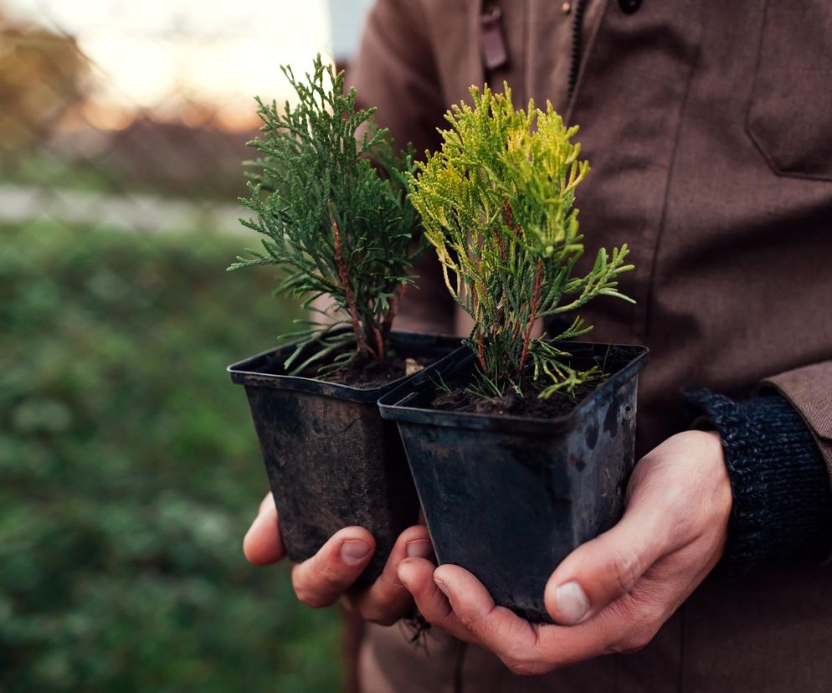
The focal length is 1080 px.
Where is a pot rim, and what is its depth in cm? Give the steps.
Pixel: (501, 422)
Edges: (381, 409), (639, 372)
Apparent size = √((639 − 381)² + (409 − 372)²) = 261 px
Physical size ≈ 10.0 cm
Depth = focal length × physical size / apparent size = 1080 × 10.0 / 261 = 41.4 cm
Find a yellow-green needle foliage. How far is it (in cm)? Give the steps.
Pixel: (512, 238)
Edges: (485, 87), (542, 396)
Apparent size = √((542 − 485)² + (396 − 87)²) = 314 px
Physical size ≈ 12.2 cm
Depth = focal length × physical size / apparent size = 1080 × 12.2 / 314 = 42.0 cm
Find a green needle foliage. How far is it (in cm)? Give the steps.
Pixel: (331, 217)
Edges: (316, 59), (351, 360)
Apparent size = √((351 − 316)² + (360 − 59)²) = 303 px
Physical size ≈ 13.0 cm
Depth = focal length × physical size / apparent size = 1080 × 13.0 / 303 = 46.3 cm
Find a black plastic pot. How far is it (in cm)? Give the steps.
Pixel: (520, 472)
Edges: (432, 532), (645, 364)
Apparent size = √((645 − 432)² + (532 − 364)²) = 271 px
Physical size ≈ 10.5 cm
Depth = focal length × physical size / apparent size = 1080 × 10.5 / 271 = 41.8 cm
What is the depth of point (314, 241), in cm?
45.7
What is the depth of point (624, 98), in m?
0.503
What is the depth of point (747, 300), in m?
0.501
